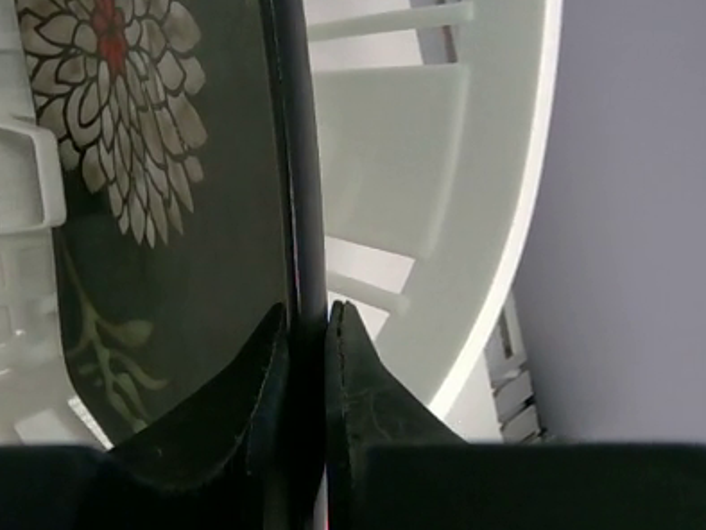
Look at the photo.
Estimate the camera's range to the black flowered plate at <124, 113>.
roughly 20.4 centimeters

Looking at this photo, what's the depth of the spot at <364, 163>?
roughly 29.7 centimeters

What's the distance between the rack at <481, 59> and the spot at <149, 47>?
roughly 12.0 centimeters

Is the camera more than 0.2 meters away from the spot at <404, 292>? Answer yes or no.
yes

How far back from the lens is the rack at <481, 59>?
roughly 24.7 centimeters

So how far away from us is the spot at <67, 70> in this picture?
roughly 23.6 centimeters

